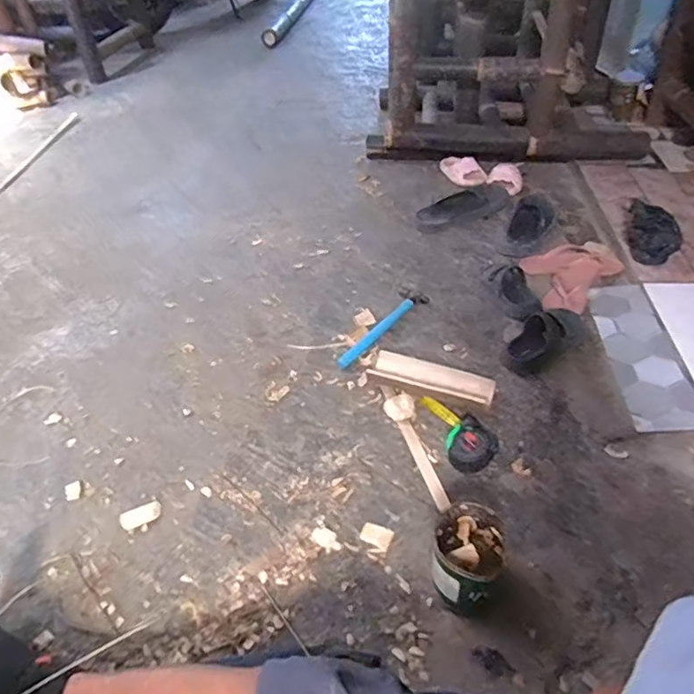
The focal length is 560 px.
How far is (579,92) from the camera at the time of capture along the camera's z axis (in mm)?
1764

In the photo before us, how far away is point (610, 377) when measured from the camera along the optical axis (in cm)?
102.3

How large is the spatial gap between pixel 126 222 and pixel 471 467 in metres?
1.177

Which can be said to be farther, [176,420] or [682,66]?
[682,66]

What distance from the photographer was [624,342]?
1.075m

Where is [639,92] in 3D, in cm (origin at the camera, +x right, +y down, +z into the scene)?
(91.8, -80.0, 168.1)

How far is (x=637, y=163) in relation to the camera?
155.4 cm

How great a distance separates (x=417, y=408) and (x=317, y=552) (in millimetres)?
326

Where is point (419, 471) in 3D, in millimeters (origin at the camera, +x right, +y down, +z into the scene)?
(123, 205, 960)

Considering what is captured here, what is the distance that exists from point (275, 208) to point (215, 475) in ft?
2.905

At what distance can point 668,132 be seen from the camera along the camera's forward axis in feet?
5.316

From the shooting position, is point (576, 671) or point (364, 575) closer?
point (576, 671)

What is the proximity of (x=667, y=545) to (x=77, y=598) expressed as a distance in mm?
853

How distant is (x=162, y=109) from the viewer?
2.081 metres

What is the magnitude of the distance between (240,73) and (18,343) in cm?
167.8

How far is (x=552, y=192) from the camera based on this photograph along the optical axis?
1.576 meters

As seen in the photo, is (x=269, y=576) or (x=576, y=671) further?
(x=269, y=576)

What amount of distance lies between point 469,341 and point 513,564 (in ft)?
1.514

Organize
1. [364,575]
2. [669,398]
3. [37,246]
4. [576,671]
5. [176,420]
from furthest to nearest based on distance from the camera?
[37,246] > [176,420] > [669,398] > [364,575] > [576,671]

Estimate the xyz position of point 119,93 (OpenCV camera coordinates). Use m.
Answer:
(-0.943, -1.057, 2.256)

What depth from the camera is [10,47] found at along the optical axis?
212.7cm

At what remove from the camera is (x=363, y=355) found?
1153 mm

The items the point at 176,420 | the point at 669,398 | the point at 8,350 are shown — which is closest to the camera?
the point at 669,398
